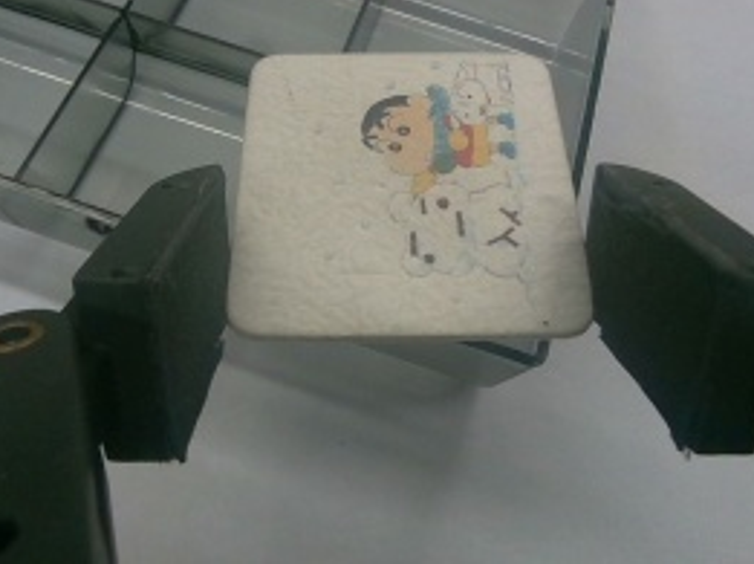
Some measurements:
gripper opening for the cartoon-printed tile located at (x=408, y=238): 2 inches
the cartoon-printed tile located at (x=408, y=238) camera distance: 4 inches
